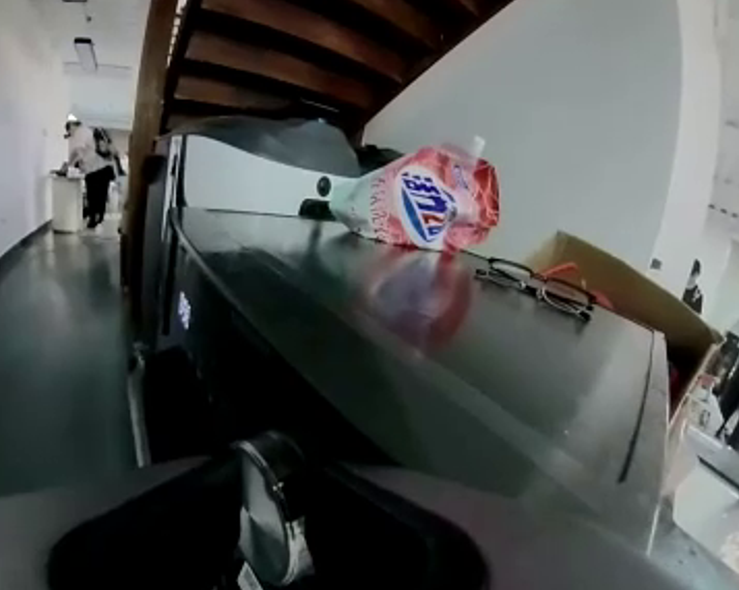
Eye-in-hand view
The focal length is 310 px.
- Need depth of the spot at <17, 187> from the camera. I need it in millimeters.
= 1692
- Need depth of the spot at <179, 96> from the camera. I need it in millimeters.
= 1277
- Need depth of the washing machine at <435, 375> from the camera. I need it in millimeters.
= 140
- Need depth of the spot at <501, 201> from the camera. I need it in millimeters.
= 1498
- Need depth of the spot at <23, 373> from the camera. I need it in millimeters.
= 801
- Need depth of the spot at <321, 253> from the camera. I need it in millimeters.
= 303
